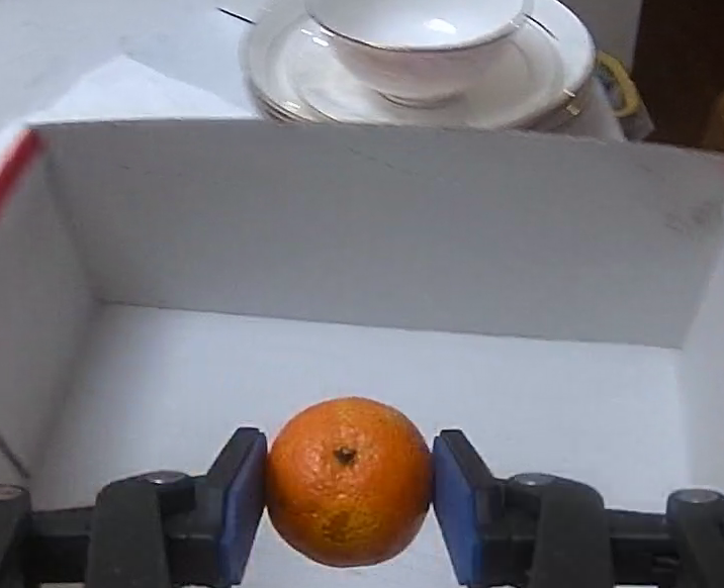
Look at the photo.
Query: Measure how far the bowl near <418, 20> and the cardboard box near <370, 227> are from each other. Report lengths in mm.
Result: 169
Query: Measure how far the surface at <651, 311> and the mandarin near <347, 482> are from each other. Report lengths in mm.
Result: 214
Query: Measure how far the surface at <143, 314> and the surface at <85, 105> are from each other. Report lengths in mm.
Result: 206
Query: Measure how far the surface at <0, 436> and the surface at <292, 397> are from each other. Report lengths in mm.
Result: 123
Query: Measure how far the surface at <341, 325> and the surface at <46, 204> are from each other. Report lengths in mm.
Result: 140
